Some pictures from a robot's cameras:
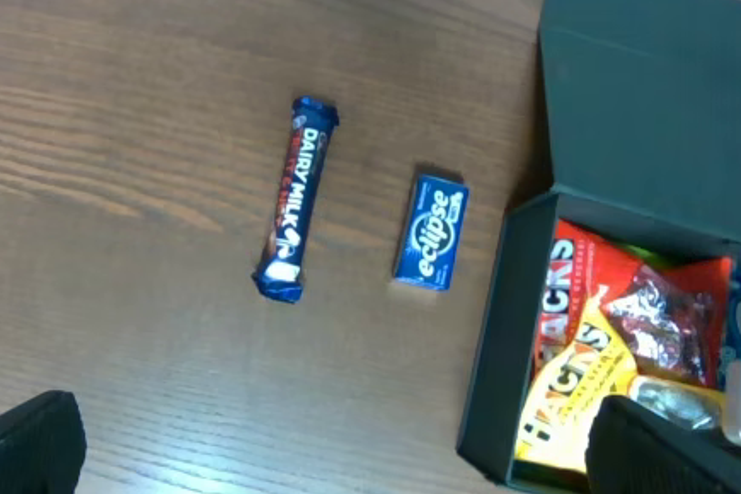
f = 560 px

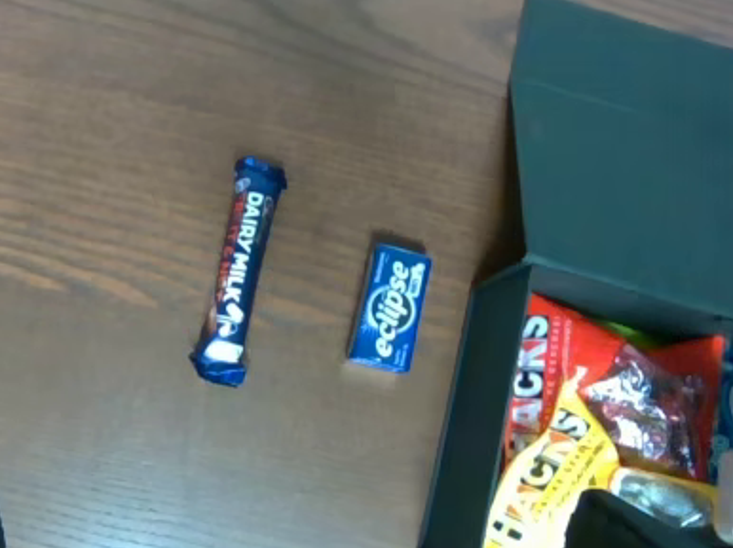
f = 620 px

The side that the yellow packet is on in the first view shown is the right.
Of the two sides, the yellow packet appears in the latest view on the right.
